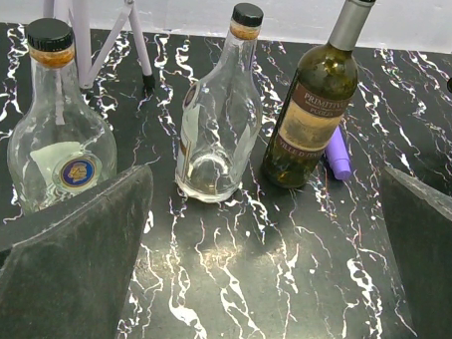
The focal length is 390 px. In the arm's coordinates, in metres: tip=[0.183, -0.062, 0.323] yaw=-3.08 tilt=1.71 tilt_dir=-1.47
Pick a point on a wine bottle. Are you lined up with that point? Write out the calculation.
Wine bottle: pixel (323, 88)
Going straight down, the gripper lands: below the image
Error right in the image ≈ 0.095 m
Error up in the image ≈ 0.253 m
Image right, in the arm's axes = (cos(yaw), sin(yaw)) = (cos(-3.08), sin(-3.08)) = (-0.998, -0.062)
Image up, in the arm's axes = (-sin(yaw), cos(yaw)) = (0.062, -0.998)
Move = error right × image right + error up × image up = 0.095 × (-0.998, -0.062) + 0.253 × (0.062, -0.998) = (-0.079, -0.258) m
Target = tip + move = (0.183, -0.062) + (-0.079, -0.258) = (0.104, -0.320) m
Distance to move = √((-0.079)² + (-0.258)²) = 0.270 m
Lined up (within 0.02 m)? 0.270 ≥ 0.02, so no
